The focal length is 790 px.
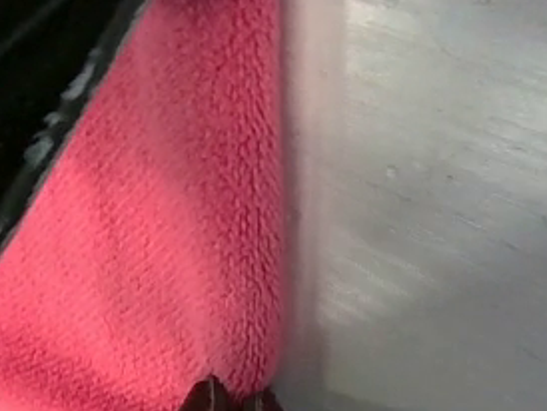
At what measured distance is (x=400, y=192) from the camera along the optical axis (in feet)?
0.378

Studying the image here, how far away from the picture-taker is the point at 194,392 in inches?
5.23

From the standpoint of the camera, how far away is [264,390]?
136 mm

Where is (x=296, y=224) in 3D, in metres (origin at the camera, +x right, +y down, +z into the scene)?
(0.004, 0.003, 0.129)

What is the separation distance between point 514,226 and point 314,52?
37 mm

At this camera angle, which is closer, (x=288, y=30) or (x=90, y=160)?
(x=288, y=30)

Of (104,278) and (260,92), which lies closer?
(260,92)

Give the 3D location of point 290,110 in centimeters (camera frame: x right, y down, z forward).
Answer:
(0.2, -1.4, 12.3)

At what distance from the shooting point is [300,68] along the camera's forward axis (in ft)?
0.390

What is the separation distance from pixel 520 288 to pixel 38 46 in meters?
0.071

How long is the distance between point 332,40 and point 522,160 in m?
0.031

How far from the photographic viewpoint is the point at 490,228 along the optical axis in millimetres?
109

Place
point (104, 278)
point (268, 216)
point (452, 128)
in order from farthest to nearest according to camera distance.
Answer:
point (104, 278) > point (268, 216) > point (452, 128)

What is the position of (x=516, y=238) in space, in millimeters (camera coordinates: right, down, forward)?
(32, 5, 107)

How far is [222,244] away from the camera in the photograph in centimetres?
13.5

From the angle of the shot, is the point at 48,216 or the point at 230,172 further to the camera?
the point at 48,216

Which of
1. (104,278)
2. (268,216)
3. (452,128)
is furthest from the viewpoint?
(104,278)

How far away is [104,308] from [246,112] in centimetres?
5.5

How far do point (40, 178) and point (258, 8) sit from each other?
2.19 inches

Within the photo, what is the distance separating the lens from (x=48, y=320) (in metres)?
0.162

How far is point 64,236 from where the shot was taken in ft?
0.508

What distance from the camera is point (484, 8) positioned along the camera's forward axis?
10.0 cm
